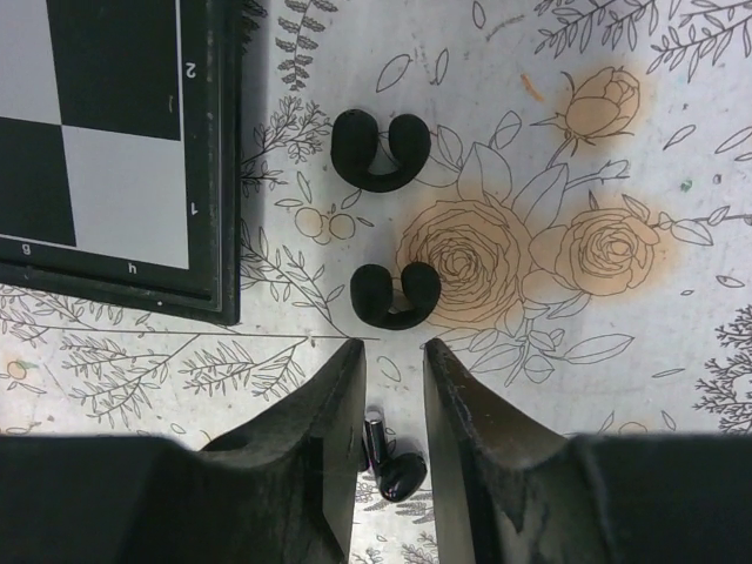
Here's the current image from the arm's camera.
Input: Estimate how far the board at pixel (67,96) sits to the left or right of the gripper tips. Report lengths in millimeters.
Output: Around 87 millimeters left.
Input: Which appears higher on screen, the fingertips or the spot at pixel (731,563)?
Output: In the photo, the fingertips appear higher than the spot at pixel (731,563).
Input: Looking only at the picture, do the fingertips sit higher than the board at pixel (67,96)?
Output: No.
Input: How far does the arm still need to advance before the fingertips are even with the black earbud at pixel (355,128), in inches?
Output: About 1.4 inches along the axis.
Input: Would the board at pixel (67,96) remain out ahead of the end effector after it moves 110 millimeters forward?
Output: no
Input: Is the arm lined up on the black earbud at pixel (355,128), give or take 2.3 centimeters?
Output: no
